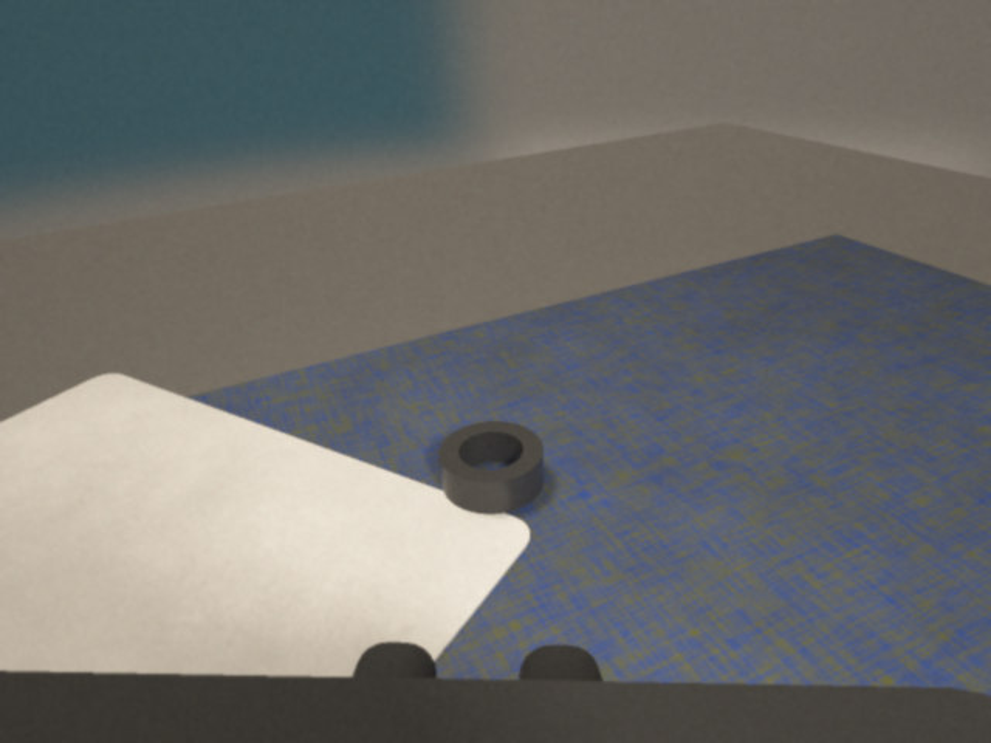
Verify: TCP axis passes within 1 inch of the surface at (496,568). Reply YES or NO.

NO

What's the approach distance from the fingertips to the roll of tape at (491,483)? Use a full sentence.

Moving straight along its axis, the tool tip reaches the level of the roll of tape at (491,483) after 8.2 inches.

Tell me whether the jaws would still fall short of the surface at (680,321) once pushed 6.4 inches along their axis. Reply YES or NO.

YES

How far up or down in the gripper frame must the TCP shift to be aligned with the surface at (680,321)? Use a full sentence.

Aligning the fingers with the surface at (680,321), as seen in the wrist camera, takes a vertical move of 2.7 inches up.

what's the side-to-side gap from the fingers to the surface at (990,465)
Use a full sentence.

The arm's lateral step to align the jaws with the surface at (990,465) is 9.9 inches right.

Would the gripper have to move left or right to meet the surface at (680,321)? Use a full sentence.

To line up with the surface at (680,321), the gripper must shift right.

